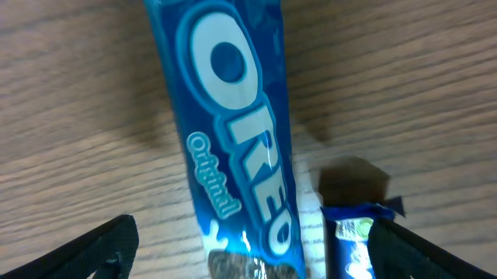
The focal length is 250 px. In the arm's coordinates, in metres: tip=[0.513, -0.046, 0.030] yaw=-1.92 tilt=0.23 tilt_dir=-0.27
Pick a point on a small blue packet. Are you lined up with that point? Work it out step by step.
Small blue packet: at (350, 240)
Spot straight below the gripper: (247, 228)
Error right in the picture ≈ 0.050 m
Error up in the picture ≈ -0.021 m
Picture right, in the arm's axes = (cos(yaw), sin(yaw)) = (cos(-1.92), sin(-1.92)) = (-0.342, -0.940)
Picture up, in the arm's axes = (-sin(yaw), cos(yaw)) = (0.940, -0.342)
Move = error right · picture right + error up · picture up = 0.050 · (-0.342, -0.940) + (-0.021) · (0.940, -0.342) = (-0.037, -0.040) m
Goal = tip + move = (0.513, -0.046) + (-0.037, -0.040) = (0.476, -0.086) m
Length of the move = √((-0.037)² + (-0.040)²) = 0.054 m
Lined up (within 0.02 m)? 0.054 ≥ 0.02, so no
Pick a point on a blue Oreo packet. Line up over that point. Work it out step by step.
Blue Oreo packet: at (232, 132)
Spot straight below the gripper: (247, 228)
Error right in the picture ≈ -0.004 m
Error up in the picture ≈ 0.038 m
Picture right, in the arm's axes = (cos(yaw), sin(yaw)) = (cos(-1.92), sin(-1.92)) = (-0.342, -0.940)
Picture up, in the arm's axes = (-sin(yaw), cos(yaw)) = (0.940, -0.342)
Move = error right · picture right + error up · picture up = -0.004 · (-0.342, -0.940) + 0.038 · (0.940, -0.342) = (0.037, -0.009) m
Goal = tip + move = (0.513, -0.046) + (0.037, -0.009) = (0.550, -0.055) m
Length of the move = √(0.037² + (-0.009)²) = 0.038 m
Lined up before the move (within 0.02 m)? 0.038 ≥ 0.02, so no
